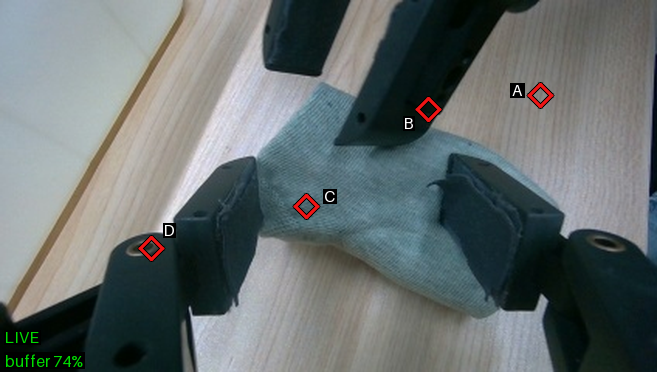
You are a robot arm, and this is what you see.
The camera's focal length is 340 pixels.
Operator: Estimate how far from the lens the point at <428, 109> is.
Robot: 9.0 centimeters.
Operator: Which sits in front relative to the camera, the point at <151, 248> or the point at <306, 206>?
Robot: The point at <151, 248>.
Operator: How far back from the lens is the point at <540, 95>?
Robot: 13.7 centimeters.
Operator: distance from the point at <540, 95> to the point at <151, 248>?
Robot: 14.9 centimeters.
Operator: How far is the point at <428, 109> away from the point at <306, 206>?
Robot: 4.3 centimeters.
